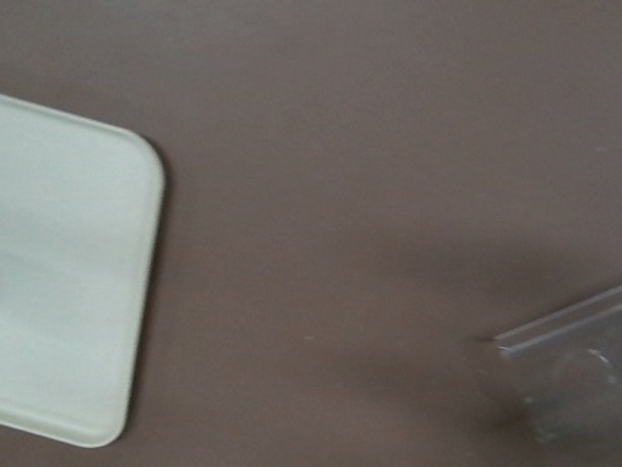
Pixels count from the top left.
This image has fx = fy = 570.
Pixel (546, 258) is 0 cm above the table.
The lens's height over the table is 41 cm.
